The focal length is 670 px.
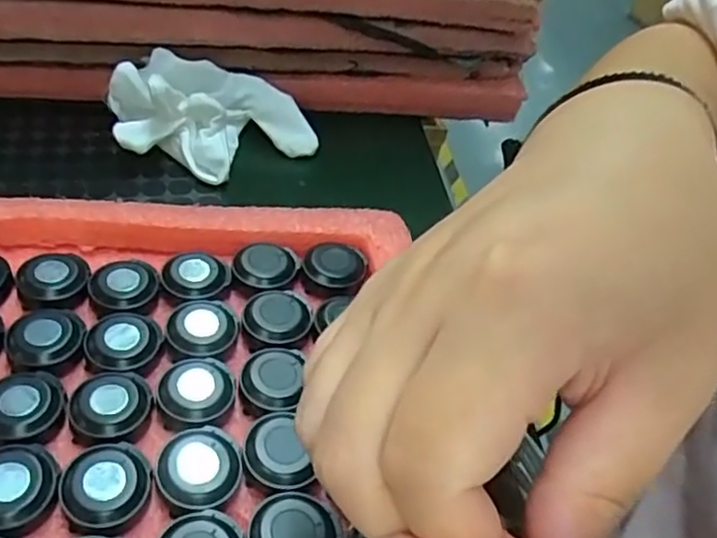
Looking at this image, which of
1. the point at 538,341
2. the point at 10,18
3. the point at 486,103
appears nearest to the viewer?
the point at 538,341

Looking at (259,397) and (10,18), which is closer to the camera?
(259,397)

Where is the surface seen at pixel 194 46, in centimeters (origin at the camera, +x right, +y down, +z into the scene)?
(-9.7, -13.1, 38.9)

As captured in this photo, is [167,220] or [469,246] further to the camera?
[167,220]

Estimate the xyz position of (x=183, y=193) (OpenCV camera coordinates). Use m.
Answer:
(-0.100, -0.043, 0.370)

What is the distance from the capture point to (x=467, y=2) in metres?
0.395

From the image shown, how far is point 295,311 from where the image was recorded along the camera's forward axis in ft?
0.917

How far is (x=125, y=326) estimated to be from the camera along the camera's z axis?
25.8 centimetres

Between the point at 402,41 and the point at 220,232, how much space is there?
181 mm

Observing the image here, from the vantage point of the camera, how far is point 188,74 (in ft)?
1.264

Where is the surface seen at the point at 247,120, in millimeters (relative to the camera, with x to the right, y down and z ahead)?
(-71, -93, 416)

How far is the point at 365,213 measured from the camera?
12.83 inches

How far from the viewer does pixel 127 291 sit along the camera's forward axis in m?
0.273

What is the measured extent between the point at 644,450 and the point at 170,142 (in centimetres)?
31.3

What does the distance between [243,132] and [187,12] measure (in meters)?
0.079

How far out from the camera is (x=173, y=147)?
38.7cm

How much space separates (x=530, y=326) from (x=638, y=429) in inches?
1.59

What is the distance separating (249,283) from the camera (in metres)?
0.293

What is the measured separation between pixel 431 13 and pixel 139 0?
0.167 metres

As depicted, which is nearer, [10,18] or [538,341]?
[538,341]

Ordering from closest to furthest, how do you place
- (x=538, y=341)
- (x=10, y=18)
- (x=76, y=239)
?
(x=538, y=341) < (x=76, y=239) < (x=10, y=18)

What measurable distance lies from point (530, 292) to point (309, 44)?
31.2 centimetres

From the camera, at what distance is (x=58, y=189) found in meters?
0.480
